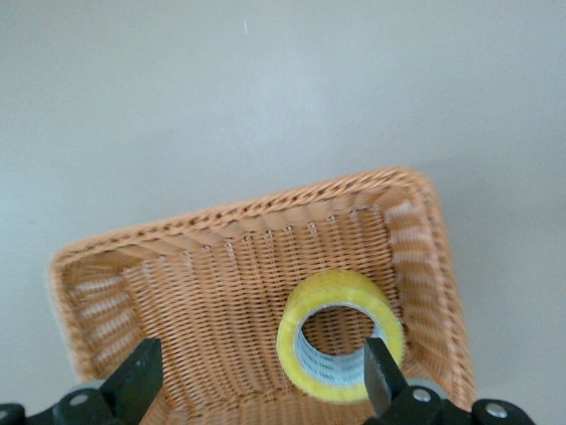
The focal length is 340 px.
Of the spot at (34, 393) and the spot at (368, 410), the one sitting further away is the spot at (34, 393).
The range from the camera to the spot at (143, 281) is 353 mm.
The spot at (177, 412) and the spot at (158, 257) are 173 mm apart.
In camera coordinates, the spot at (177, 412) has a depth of 370 mm.
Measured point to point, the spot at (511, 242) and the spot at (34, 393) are 536 mm apart.
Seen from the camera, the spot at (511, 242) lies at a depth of 337 mm.
